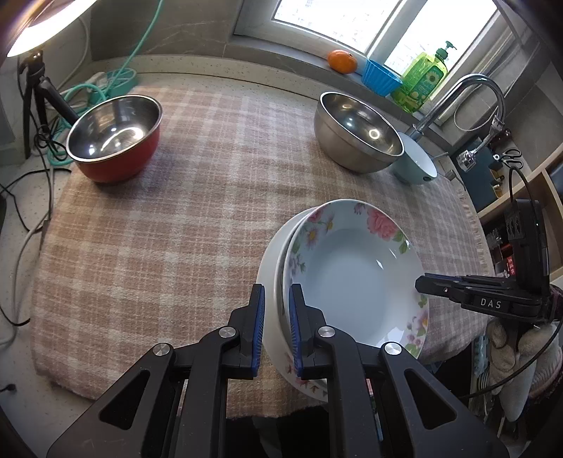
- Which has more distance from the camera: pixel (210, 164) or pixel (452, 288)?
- Pixel (210, 164).
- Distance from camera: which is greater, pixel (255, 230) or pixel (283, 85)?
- Pixel (283, 85).
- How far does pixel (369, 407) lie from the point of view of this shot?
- 4.0 cm.
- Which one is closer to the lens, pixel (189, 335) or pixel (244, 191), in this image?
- Pixel (189, 335).
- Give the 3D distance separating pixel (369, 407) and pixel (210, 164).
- 25.2 cm.
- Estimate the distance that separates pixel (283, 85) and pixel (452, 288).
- 50.7 cm.
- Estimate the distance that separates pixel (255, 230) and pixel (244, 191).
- 4.8 cm.
